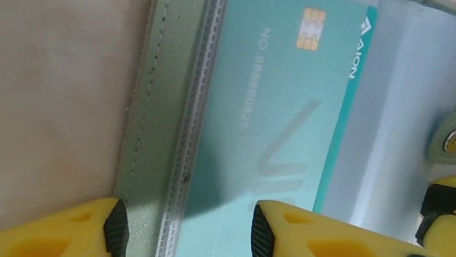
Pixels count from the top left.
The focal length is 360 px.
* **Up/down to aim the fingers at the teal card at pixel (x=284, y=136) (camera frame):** Up.
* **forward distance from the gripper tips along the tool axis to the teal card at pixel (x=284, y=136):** 1.9 cm.
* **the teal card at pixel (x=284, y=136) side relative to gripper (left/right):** Right.
